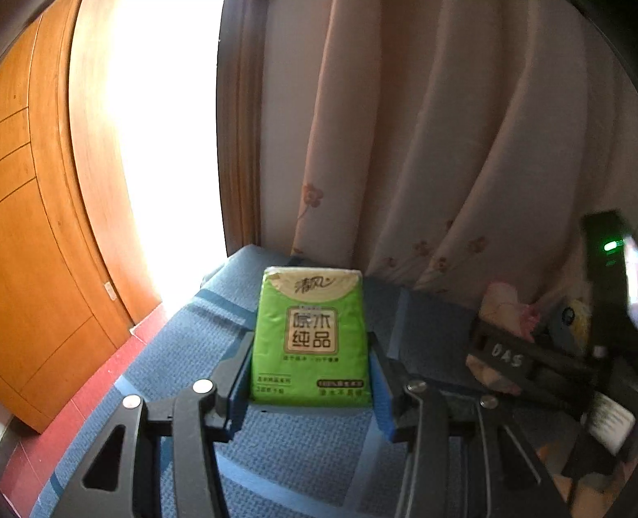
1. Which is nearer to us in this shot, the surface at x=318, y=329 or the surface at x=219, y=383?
The surface at x=219, y=383
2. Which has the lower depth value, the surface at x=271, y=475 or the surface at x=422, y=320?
The surface at x=271, y=475
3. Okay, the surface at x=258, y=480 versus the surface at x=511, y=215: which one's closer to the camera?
The surface at x=258, y=480
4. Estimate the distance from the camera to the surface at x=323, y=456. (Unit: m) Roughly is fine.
Approximately 0.11 m
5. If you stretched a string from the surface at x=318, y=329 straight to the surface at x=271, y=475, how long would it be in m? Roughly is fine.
Approximately 0.09 m
